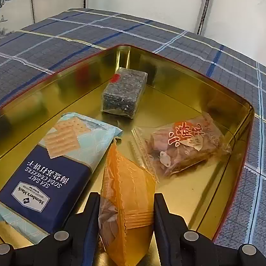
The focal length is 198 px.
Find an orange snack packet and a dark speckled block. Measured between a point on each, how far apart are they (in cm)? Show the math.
Orange snack packet: at (128, 186), depth ~ 10.3 cm
Dark speckled block: at (124, 92), depth ~ 19.6 cm
Difference across the image ~ 7.7 cm
Depth difference = 19.6 - 10.3 = 9.3 cm
Straight-line distance = sqrt(difference across the image**2 + depth difference**2) = sqrt(7.7**2 + 9.3**2) = 12.1 cm
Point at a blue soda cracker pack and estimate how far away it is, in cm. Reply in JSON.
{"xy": [47, 177], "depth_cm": 13.9}
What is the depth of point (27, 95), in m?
0.15
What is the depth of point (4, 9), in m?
0.93
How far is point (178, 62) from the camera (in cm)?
31.7
